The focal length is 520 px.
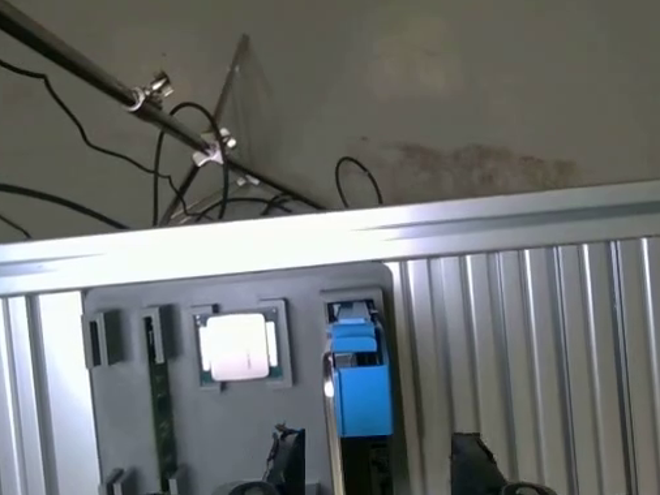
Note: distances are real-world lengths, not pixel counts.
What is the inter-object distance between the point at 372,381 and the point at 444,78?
1.116 metres

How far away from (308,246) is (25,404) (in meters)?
0.226

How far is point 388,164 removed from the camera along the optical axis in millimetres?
1181

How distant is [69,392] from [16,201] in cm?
107.1

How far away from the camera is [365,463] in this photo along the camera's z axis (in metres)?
0.192

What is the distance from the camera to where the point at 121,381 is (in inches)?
13.59

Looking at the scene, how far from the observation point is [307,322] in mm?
342

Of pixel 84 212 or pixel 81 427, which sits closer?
pixel 81 427

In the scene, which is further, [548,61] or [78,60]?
[548,61]

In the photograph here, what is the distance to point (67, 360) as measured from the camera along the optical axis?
35.4 centimetres

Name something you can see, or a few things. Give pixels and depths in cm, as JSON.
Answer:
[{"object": "disk", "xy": [358, 387], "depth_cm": 18.8}]

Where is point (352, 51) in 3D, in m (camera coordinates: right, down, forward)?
(0.053, -0.454, 1.192)

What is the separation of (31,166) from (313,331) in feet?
3.775

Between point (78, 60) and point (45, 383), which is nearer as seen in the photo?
point (45, 383)

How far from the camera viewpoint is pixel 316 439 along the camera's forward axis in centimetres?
34.2

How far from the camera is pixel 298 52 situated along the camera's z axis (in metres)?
1.196

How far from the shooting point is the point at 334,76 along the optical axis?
1191 mm

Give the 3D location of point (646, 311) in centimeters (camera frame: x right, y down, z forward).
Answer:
(21.5, 4.4, 34.2)
